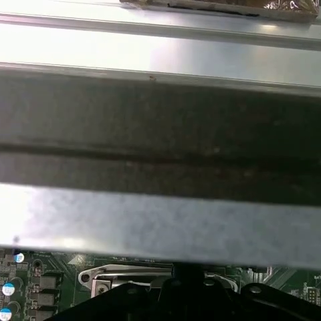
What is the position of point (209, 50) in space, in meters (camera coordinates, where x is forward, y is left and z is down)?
(0.214, -0.039, -0.089)

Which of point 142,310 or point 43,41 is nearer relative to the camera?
point 142,310

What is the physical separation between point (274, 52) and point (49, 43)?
0.596 feet

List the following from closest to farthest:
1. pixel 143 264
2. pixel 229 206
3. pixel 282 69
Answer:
1. pixel 229 206
2. pixel 143 264
3. pixel 282 69

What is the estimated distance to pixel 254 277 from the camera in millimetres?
170

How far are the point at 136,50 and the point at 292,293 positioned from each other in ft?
0.691

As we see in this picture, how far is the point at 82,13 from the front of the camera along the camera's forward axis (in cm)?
21.5

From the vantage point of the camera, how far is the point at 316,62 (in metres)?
0.212

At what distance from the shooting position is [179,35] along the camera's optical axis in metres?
0.215

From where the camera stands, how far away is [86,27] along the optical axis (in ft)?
0.705

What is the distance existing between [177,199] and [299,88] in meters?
0.192

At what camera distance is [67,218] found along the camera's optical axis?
69 mm

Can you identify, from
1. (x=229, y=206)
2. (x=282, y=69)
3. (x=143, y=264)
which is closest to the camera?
(x=229, y=206)

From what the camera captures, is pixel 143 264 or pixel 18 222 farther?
pixel 143 264

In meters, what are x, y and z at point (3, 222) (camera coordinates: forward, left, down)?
(0.069, 0.041, 0.016)

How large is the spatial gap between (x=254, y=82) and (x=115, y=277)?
0.178 m

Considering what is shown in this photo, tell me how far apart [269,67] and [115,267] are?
7.49 inches

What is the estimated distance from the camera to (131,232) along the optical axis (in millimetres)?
68

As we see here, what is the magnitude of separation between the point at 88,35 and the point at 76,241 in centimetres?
19.3

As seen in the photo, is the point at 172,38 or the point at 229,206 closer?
the point at 229,206

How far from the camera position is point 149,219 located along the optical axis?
68 millimetres

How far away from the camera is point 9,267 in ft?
0.565

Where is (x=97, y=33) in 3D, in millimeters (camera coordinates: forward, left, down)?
(215, 51, -102)
